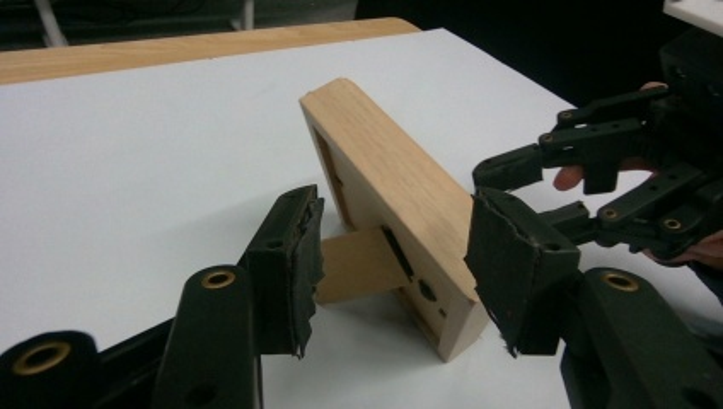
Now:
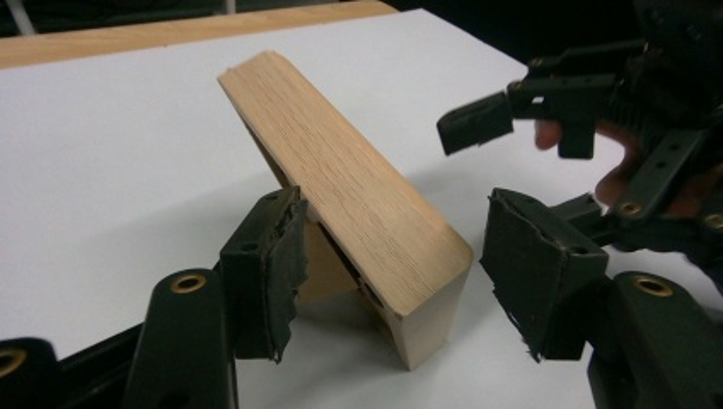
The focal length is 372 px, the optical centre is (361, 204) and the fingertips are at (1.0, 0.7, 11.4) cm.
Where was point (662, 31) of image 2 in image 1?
[684, 83]
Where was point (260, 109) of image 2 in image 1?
[340, 129]
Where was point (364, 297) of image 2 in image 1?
[404, 295]
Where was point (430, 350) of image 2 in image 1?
[465, 343]
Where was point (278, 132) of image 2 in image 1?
[359, 149]
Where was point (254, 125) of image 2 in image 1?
[336, 142]
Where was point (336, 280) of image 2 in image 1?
[389, 278]
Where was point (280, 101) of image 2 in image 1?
[357, 122]
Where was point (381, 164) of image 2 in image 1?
[447, 177]
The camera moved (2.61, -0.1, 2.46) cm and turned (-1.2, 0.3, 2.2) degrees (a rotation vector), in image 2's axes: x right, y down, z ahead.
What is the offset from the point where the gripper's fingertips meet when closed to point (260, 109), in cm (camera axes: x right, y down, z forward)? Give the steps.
Match in image 1: (340, 129)
Lens distortion: small
With the camera's turn undone = (340, 129) rotated by (1.2, -0.3, -2.2) degrees = (335, 122)
Disparity in x = 335 - 260 = 75 px
Pixels from centre = 335 - 361 = -26 px
Depth = (focal length * move right - pixels from centre * move ahead) / disparity = (372 * 2.61 - (-26) * 2.46) / 75 = (970.92 - (-63.96)) / 75 = 1034.88 / 75 = 13.8 cm
Right of the camera = (x - centre x) * depth / focal length = (260 - 361) * 13.8 / 372 = -3.7 cm
Down from the camera = (y - centre y) * depth / focal length = (109 - 204) * 13.8 / 372 = -3.5 cm
From the fingertips = (right, down, depth) - fingertips = (-3.7, -3.5, 13.8) - (1.0, 0.7, 11.4) = (-4.7, -4.2, 2.4) cm
Would the fingertips close on that exact spot? no
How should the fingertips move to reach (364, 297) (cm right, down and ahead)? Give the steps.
Match in image 1: (404, 295)
Lens distortion: small
With the camera's turn undone = (404, 295) rotated by (1.2, -0.3, -2.2) degrees = (405, 285)
Disparity in x = 405 - 364 = 41 px
Pixels from centre = 405 - 361 = 44 px
Depth = (focal length * move right - pixels from centre * move ahead) / disparity = (372 * 2.61 - 44 * 2.46) / 41 = (970.92 - 108.24) / 41 = 862.68 / 41 = 21.0 cm
Right of the camera = (x - centre x) * depth / focal length = (364 - 361) * 21.0 / 372 = 0.2 cm
Down from the camera = (y - centre y) * depth / focal length = (297 - 204) * 21.0 / 372 = 5.2 cm
From the fingertips = (right, down, depth) - fingertips = (0.2, 5.2, 21.0) - (1.0, 0.7, 11.4) = (-0.8, 4.5, 9.6) cm
Would the fingertips close on that exact spot? no
